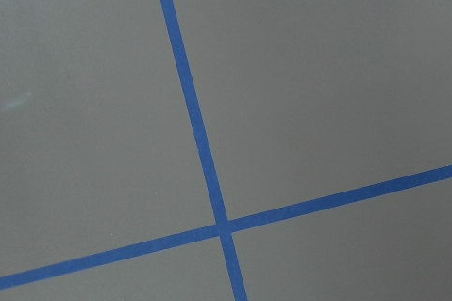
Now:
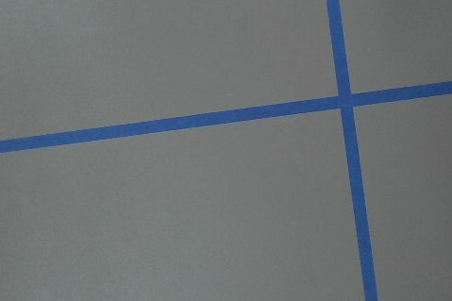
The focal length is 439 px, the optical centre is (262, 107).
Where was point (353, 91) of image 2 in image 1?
[229, 218]
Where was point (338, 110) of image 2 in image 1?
[217, 238]
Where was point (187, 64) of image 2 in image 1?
[66, 209]
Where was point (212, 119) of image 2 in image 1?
[96, 260]
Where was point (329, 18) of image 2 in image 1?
[198, 149]
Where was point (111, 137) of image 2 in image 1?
[0, 288]
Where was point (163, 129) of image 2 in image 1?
[49, 276]
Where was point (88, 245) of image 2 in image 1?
out of view
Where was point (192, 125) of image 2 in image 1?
[77, 269]
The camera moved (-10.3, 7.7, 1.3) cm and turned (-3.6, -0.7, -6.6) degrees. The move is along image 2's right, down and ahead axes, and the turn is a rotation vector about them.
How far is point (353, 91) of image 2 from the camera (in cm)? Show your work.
Same point in image 1: (229, 218)
Lens distortion: small
With the camera's turn undone = (229, 218) rotated by (3.6, 0.7, 6.6) degrees = (224, 185)
Parallax in x = 224 − 353 = -129 px
Pixels from centre = 224 − 262 = -38 px
Depth = (focal length × move right − pixels from centre × move ahead) / parallax = (439 × (-10.3) − (-38) × 1.3) / (-129) = (-4521.7 − (-49.4)) / (-129) = -4472.3 / (-129) = 34.7 cm
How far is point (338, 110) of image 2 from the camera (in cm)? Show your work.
Same point in image 1: (217, 238)
Lens distortion: small
With the camera's turn undone = (217, 238) rotated by (3.6, 0.7, 6.6) degrees = (210, 203)
Parallax in x = 210 − 338 = -128 px
Pixels from centre = 210 − 262 = -52 px
Depth = (focal length × move right − pixels from centre × move ahead) / parallax = (439 × (-10.3) − (-52) × 1.3) / (-128) = (-4521.7 − (-67.6)) / (-128) = -4454.1 / (-128) = 34.8 cm
